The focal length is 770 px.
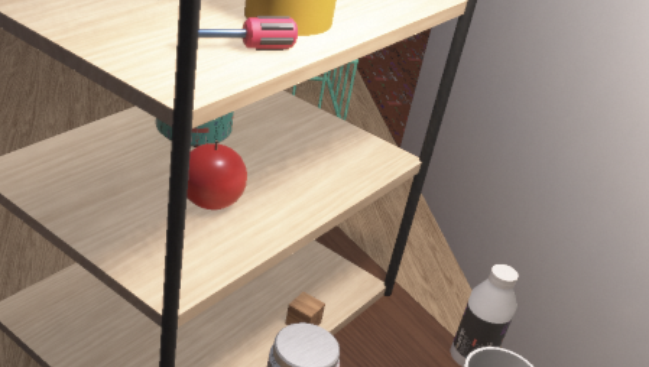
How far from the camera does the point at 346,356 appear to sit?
0.930 meters

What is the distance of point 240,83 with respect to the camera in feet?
1.914

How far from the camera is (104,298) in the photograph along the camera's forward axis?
920 millimetres

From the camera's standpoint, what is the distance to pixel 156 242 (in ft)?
2.357

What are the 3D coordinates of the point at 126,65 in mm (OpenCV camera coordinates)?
(-150, -89, 578)

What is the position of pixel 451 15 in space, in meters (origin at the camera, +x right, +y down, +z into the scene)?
(0.127, -0.169, 0.808)

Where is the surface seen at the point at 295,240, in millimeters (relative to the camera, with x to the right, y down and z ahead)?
(-29, 57, 757)

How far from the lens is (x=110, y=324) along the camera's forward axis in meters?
0.885

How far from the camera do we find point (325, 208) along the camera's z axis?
81.2 cm

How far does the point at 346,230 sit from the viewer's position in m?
1.155

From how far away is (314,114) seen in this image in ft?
3.231

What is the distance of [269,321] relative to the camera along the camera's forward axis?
93.7 cm
